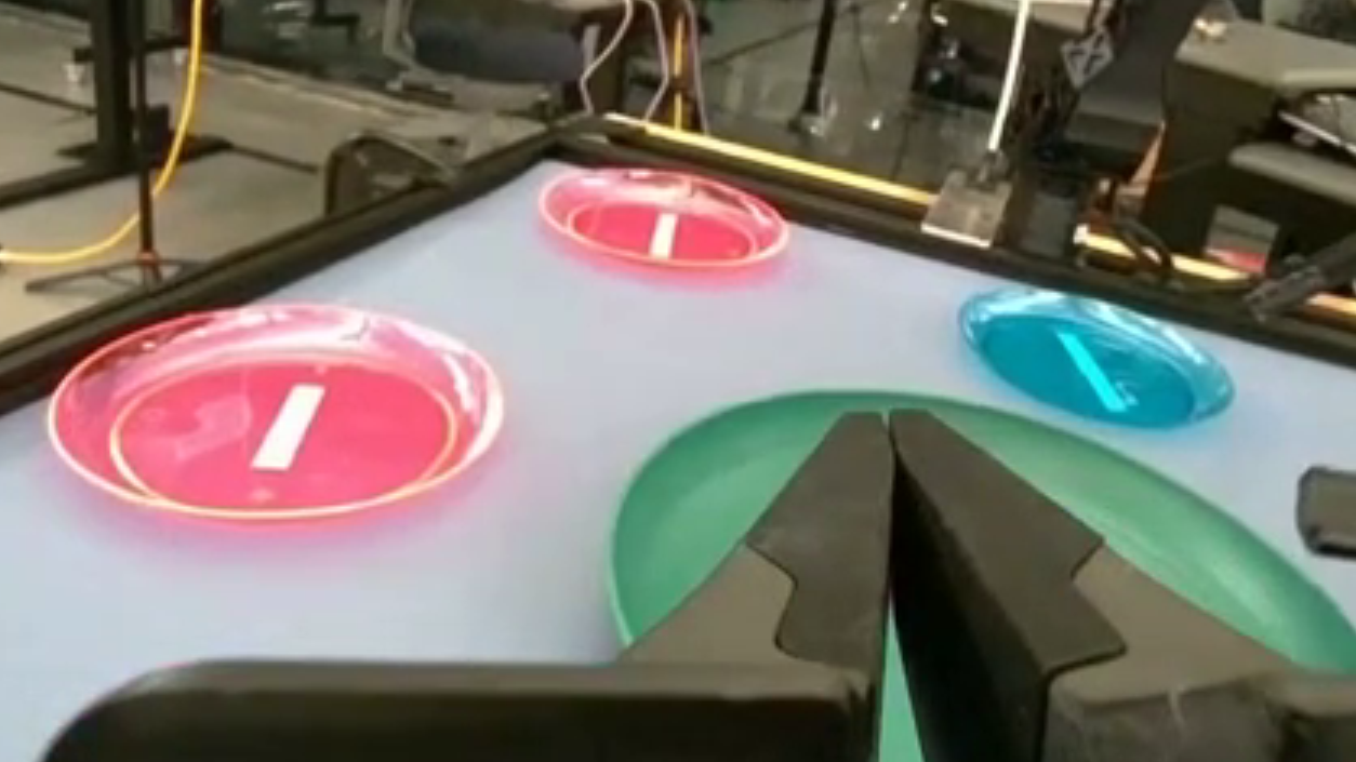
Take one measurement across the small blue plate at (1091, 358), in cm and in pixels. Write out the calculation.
Real size ≈ 14.9 cm
Opposite edges: (962, 322), (1230, 399)
Size in pixels = √((1230 − 962)² + (399 − 322)²) = 279 px
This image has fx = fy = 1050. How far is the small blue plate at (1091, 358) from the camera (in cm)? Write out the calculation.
Depth = focal length × real size ÷ size in pixels = 1050 × 14.9 ÷ 279 = 56.1 cm
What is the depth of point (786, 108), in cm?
360.7
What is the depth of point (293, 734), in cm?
3.5
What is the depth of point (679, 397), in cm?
48.2
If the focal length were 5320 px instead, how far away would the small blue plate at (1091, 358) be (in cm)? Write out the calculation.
Depth = focal length × real size ÷ size in pixels = 5320 × 14.9 ÷ 279 = 284.1 cm
